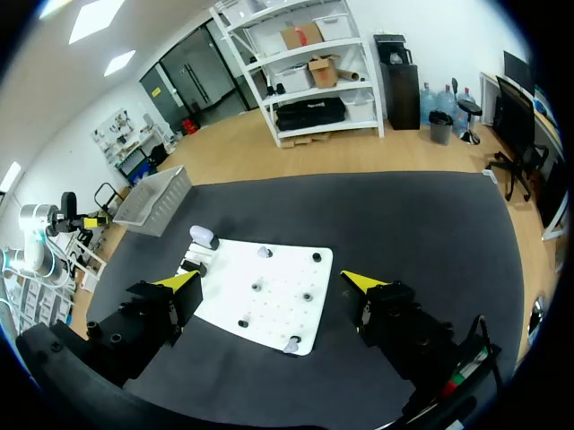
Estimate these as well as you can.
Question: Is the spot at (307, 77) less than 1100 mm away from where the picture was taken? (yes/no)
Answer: no

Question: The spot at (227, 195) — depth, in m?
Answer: 0.478 m

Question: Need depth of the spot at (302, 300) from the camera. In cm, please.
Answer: 23.6 cm

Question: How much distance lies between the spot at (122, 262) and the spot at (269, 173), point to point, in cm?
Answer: 154.5 cm

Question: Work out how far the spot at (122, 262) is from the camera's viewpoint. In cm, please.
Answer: 48.0 cm

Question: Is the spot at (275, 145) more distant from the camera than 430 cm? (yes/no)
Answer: no

